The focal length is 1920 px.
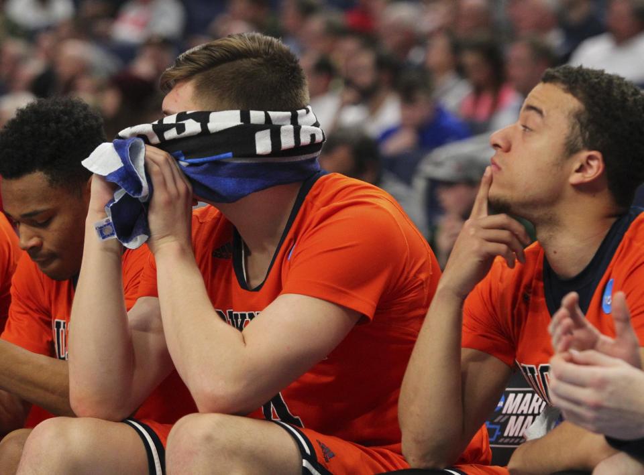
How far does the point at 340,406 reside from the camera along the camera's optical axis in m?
5.14

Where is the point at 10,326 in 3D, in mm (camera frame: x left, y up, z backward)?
(1011, -290, -6215)

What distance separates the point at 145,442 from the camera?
5.01 m

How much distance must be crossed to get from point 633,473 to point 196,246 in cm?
206

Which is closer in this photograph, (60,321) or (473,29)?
(60,321)

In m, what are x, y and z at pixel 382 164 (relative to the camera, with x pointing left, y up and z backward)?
(-0.40, 0.48, -12.70)

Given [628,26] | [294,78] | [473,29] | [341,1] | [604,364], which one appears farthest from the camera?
[341,1]

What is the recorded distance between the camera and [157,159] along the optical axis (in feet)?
16.3

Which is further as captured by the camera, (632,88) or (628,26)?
(628,26)

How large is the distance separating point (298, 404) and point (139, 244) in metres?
0.62

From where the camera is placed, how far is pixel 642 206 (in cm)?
677

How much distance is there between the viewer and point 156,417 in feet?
19.5

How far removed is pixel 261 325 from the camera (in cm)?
459

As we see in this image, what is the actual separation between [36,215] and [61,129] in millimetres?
308

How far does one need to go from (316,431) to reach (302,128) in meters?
0.81

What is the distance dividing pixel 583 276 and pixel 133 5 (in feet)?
64.7

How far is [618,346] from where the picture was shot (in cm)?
368

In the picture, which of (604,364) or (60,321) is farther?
(60,321)

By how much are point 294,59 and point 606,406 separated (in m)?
2.05

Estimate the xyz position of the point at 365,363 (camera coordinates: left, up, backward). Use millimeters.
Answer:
(-118, -340, -5160)

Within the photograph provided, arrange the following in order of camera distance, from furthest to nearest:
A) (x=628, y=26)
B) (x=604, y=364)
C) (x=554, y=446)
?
(x=628, y=26)
(x=554, y=446)
(x=604, y=364)

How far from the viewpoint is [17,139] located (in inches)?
231

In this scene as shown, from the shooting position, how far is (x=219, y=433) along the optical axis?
171 inches
